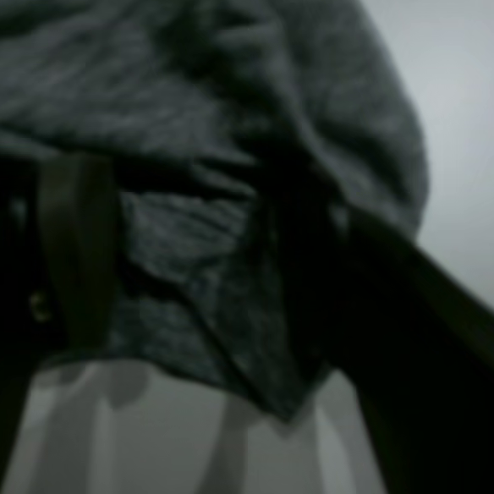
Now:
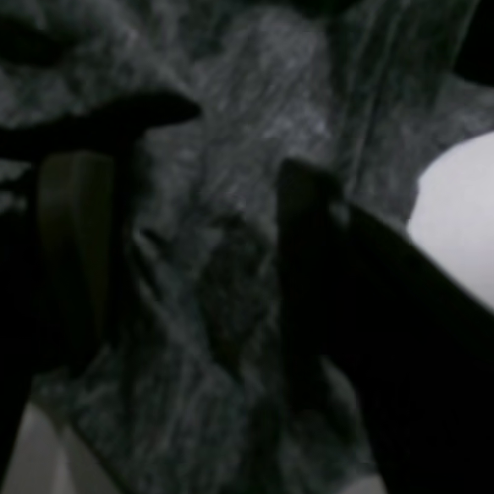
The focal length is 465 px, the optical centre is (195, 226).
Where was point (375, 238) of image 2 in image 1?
on the gripper
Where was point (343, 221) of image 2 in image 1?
on the gripper
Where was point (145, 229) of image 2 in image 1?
moved
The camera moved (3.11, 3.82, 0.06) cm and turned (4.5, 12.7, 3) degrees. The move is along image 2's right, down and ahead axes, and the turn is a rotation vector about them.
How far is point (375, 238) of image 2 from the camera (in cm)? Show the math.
Same point in image 1: it moves with the camera, so can't triangulate
Estimated depth: about 7.9 cm
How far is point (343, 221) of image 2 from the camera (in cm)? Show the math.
Same point in image 1: it moves with the camera, so can't triangulate
Estimated depth: about 8.2 cm
